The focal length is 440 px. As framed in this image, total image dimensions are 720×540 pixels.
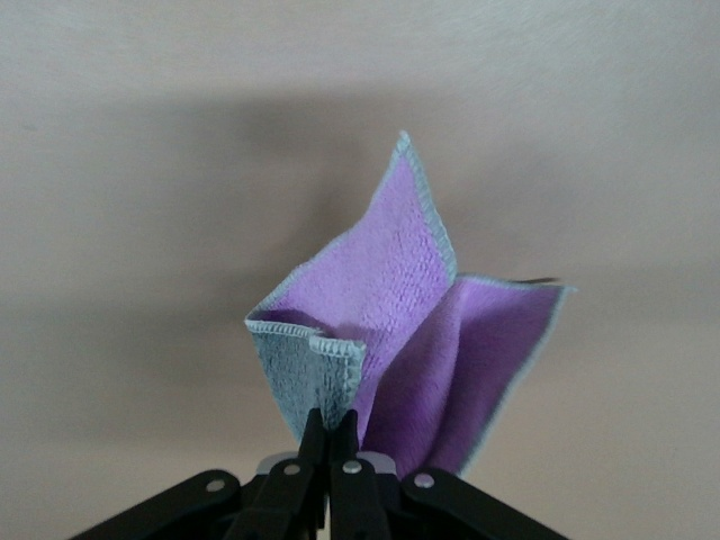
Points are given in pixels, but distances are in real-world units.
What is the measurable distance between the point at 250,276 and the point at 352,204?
83mm

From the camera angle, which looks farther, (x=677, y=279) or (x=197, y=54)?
(x=677, y=279)

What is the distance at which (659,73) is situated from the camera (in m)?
0.207

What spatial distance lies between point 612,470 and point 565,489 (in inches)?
1.49

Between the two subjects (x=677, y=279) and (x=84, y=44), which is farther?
(x=677, y=279)

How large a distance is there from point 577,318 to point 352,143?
173 mm

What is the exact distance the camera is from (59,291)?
11.76 inches

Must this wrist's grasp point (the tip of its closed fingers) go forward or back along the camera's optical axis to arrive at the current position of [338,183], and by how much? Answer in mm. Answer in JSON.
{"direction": "forward", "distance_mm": 83}

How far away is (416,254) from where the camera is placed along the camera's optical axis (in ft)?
0.521

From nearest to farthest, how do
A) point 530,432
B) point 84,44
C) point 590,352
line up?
point 84,44, point 590,352, point 530,432

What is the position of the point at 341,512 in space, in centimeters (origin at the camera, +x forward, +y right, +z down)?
(9.1, -0.4, 5.1)

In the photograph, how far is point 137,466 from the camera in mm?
370

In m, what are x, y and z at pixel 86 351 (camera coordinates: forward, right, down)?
(0.320, -0.205, 0.059)

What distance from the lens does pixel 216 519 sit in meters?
0.104

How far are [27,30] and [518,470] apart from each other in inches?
16.43

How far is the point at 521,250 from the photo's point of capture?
0.252m

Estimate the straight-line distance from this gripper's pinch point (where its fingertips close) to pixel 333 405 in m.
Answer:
0.021

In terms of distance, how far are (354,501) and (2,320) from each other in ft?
1.116

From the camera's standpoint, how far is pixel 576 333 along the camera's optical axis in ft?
0.893

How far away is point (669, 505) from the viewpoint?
1.079ft

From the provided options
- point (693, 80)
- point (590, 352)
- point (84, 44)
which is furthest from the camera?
point (590, 352)

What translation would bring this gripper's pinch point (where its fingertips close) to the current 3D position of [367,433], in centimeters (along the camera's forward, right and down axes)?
(2.1, 1.3, 0.9)

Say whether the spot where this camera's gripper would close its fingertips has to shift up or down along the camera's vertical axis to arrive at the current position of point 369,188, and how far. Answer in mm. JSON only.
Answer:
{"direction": "up", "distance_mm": 107}

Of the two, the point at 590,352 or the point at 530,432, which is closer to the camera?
the point at 590,352

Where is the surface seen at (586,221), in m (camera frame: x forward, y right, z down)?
(0.241, 0.125, -0.028)

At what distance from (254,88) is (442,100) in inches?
3.88

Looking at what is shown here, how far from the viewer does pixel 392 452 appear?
0.184 metres
